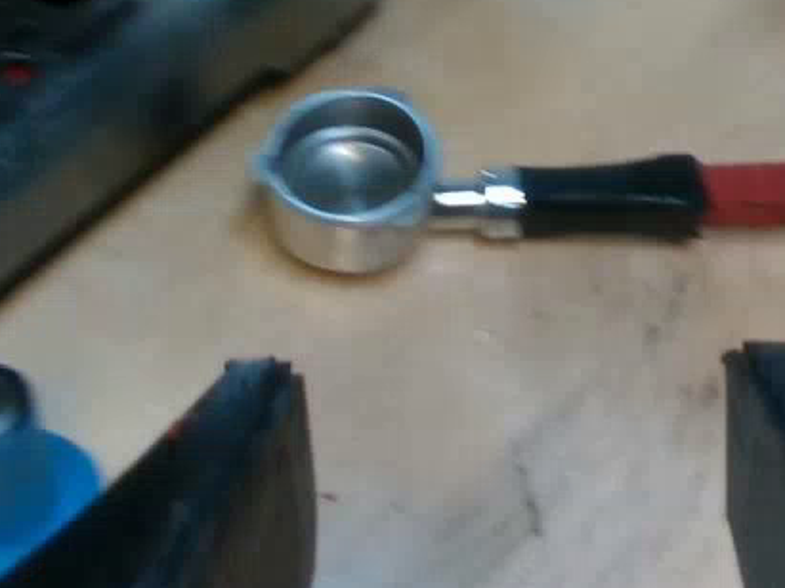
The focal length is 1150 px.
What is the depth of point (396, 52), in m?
0.49
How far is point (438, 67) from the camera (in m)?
0.48
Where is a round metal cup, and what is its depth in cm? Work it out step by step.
Pixel: (348, 165)
Endpoints: (254, 180), (436, 180)
Size in pixels = 436 − 254 = 182 px
Real size ≈ 6.0 cm
Distance = focal length × real size ÷ size in pixels = 1150 × 6.0 ÷ 182 = 37.9 cm
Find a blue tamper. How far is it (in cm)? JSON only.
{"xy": [8, 483], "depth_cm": 29.0}
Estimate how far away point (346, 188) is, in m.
0.41
